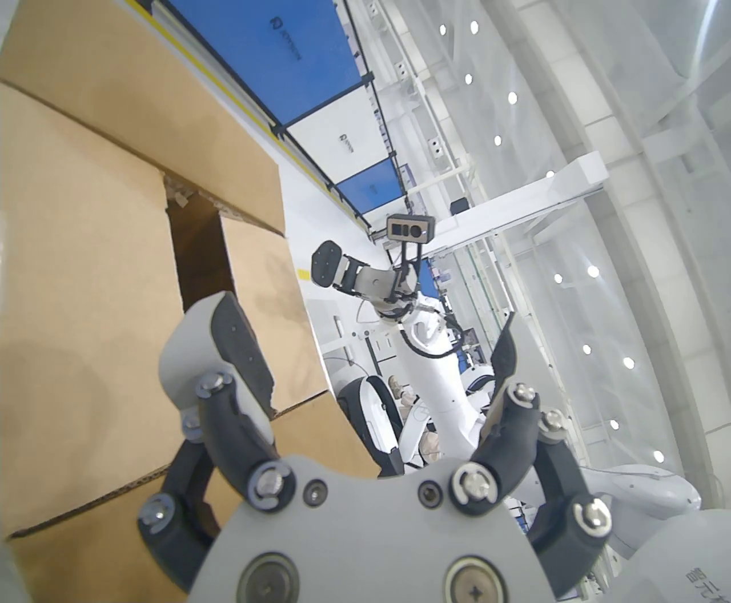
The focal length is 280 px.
From the lens, the point at <627, 83> is about 3.207 m away.
The point at <149, 104> has a depth from the camera of 0.215 m.
Of the point at <244, 233> and the point at <654, 260>, the one with the larger depth is the point at <654, 260>.
